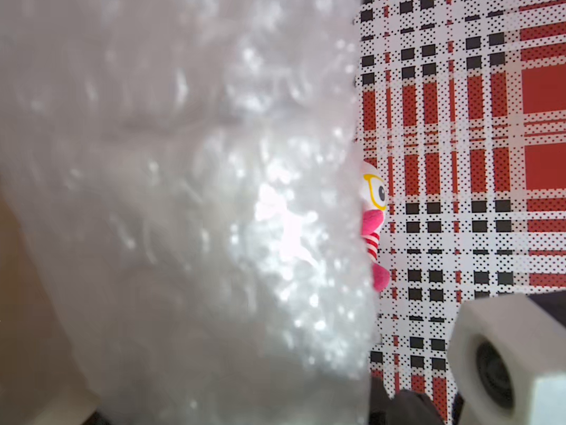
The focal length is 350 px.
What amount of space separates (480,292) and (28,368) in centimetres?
64.8

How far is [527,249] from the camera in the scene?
0.585m

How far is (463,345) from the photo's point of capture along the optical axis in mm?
130

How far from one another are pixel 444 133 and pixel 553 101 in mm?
152

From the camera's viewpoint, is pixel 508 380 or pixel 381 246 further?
pixel 381 246

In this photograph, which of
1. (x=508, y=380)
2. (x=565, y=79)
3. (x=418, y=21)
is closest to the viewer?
(x=508, y=380)

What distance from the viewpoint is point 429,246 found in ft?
2.056

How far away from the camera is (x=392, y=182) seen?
64.6cm

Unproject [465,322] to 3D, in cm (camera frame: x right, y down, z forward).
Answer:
(6.3, 3.6, 12.8)

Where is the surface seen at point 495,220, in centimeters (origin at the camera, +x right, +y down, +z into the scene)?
(33.7, 1.2, 59.9)

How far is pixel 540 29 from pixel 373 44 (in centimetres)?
25.1

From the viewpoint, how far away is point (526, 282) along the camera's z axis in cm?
58.6

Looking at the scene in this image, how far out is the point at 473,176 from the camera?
24.01 inches

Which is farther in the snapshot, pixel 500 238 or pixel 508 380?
pixel 500 238

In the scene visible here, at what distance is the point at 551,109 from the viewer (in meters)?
0.579

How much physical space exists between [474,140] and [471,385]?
568mm

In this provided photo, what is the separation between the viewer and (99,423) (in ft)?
0.253

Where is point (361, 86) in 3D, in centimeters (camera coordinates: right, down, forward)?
(14.3, -21.9, 67.0)

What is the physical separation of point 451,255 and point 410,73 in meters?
0.303

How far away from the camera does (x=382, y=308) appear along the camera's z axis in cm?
64.9

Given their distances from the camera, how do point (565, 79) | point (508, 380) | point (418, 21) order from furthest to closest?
point (418, 21) > point (565, 79) > point (508, 380)

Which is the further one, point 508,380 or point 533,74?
point 533,74

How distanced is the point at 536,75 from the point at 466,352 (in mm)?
614
